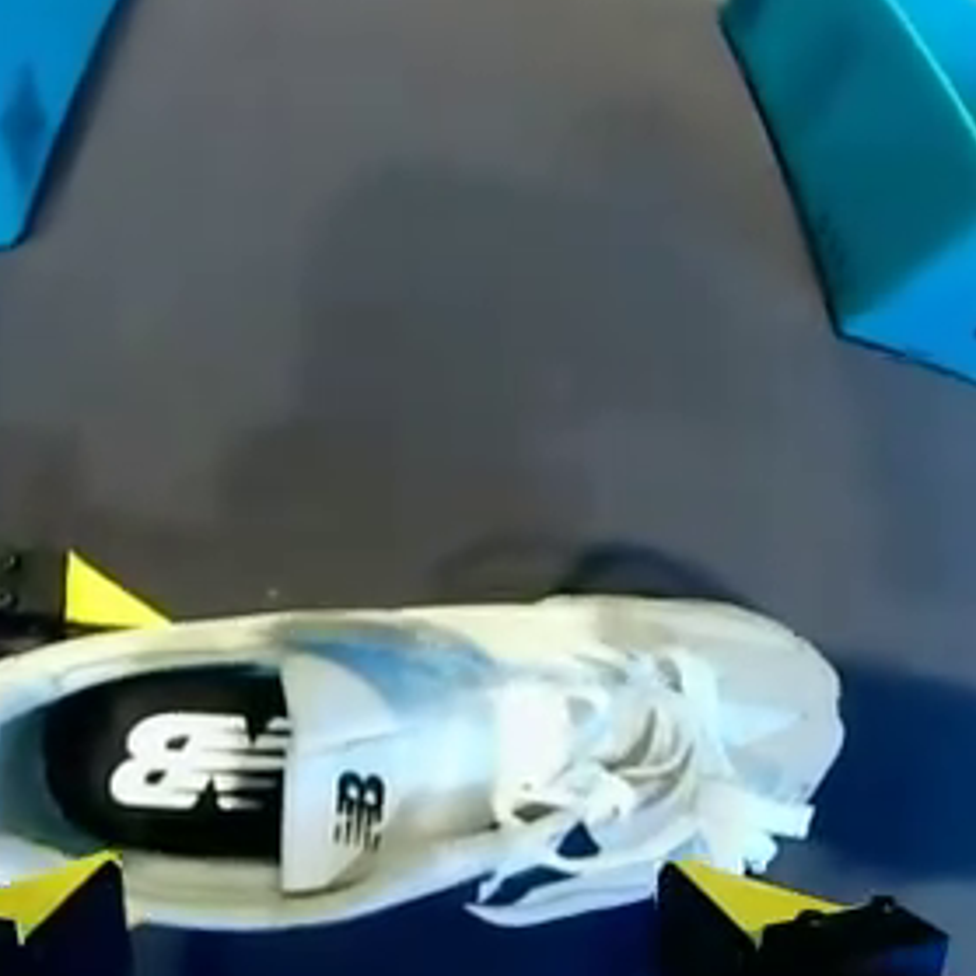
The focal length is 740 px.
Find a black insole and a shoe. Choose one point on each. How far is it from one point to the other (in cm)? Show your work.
Black insole: pixel (162, 764), depth ≈ 20.1 cm
Shoe: pixel (631, 718), depth ≈ 18.1 cm
Difference in the image plane ≈ 12.9 cm
Depth difference = 20.1 - 18.1 = 2.0 cm
Straight-line distance = sqrt(difference in the image plane^2 + depth difference^2) = sqrt(12.9^2 + 2.0^2) = 13.1 cm
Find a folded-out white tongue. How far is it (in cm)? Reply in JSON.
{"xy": [383, 774], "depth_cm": 15.2}
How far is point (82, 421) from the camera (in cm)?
25.8
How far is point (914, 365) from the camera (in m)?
0.34
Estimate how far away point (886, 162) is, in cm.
26.0
